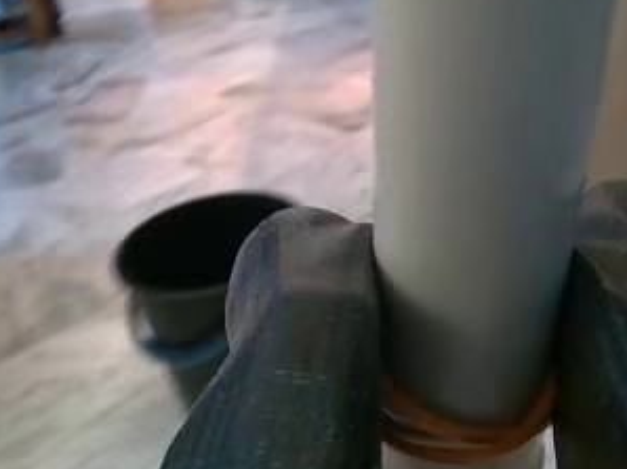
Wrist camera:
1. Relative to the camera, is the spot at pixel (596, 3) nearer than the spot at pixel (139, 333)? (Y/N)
Y
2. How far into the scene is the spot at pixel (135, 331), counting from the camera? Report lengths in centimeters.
122.9 cm
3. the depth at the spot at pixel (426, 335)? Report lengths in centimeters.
8.4 cm
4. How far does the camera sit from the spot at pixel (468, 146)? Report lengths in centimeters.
7.0 cm
